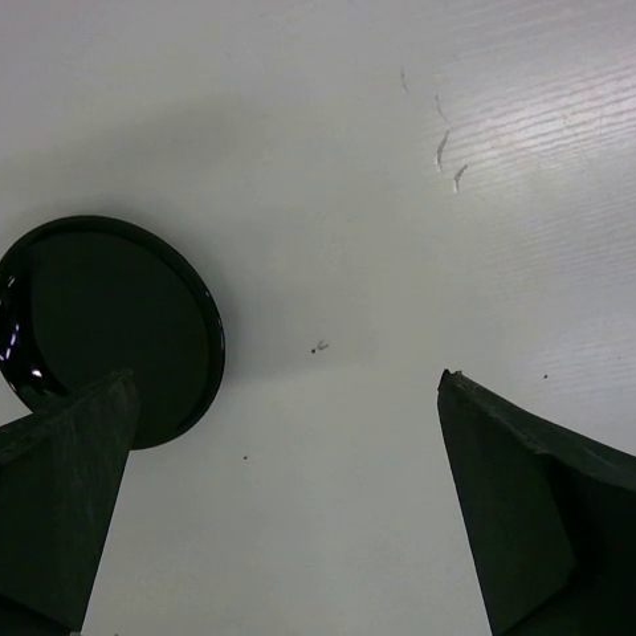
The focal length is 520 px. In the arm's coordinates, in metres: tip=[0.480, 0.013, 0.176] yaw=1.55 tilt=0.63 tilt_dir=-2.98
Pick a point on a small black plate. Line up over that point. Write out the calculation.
Small black plate: at (90, 298)
Where the gripper would land: (334, 283)
Offset right in the picture ~ -0.144 m
Offset up in the picture ~ -0.008 m
Picture right, in the arm's axes = (cos(yaw), sin(yaw)) = (cos(1.55), sin(1.55)) = (0.021, 1.000)
Picture up, in the arm's axes = (-sin(yaw), cos(yaw)) = (-1.000, 0.021)
Move = offset right * picture right + offset up * picture up = -0.144 * (0.021, 1.000) + (-0.008) * (-1.000, 0.021) = (0.005, -0.144) m
New position = tip + move = (0.480, 0.013) + (0.005, -0.144) = (0.485, -0.131) m
Distance to move = sqrt(0.005**2 + (-0.144)**2) = 0.144 m
Lined up already (within 0.02 m)? 0.144 >= 0.02, so no
